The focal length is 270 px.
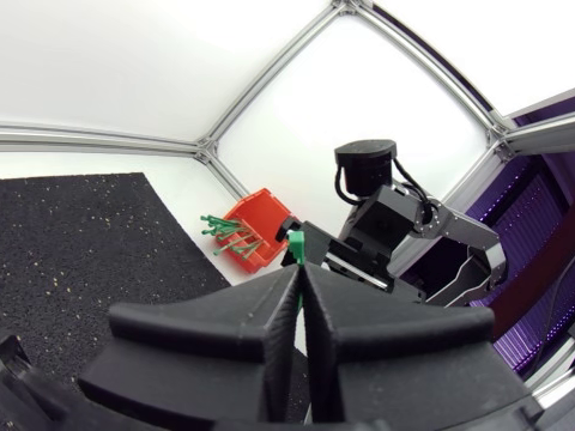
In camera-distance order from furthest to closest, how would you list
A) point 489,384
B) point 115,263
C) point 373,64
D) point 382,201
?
point 373,64 > point 115,263 > point 382,201 > point 489,384

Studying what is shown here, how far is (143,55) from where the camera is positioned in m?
0.440

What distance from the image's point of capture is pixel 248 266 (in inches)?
24.85

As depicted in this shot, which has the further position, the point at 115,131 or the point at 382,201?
the point at 115,131

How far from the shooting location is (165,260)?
1.474ft

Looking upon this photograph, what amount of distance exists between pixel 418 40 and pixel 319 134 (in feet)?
1.593

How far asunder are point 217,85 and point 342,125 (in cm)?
40.4

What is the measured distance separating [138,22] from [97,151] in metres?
0.296

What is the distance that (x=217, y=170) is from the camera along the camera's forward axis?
2.989ft

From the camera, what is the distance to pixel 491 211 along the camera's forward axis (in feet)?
7.050

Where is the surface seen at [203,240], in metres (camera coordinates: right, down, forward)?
(-0.193, 0.058, 0.601)

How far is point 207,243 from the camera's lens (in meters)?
0.608

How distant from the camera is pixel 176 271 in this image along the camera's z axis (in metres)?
0.451

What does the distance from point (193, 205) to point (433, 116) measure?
2.466 feet

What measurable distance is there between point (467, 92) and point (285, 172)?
25.98 inches

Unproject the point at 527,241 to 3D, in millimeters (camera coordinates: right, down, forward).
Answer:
(2440, 325, 1967)

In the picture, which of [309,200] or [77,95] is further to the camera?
[309,200]

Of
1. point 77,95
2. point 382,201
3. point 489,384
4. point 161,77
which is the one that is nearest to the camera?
point 489,384

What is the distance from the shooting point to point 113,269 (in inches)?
13.47

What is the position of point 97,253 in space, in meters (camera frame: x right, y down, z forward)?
(-0.288, 0.062, 0.338)

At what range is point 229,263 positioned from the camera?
61.0 cm

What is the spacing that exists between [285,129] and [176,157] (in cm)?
36.4

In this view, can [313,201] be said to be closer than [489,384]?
No
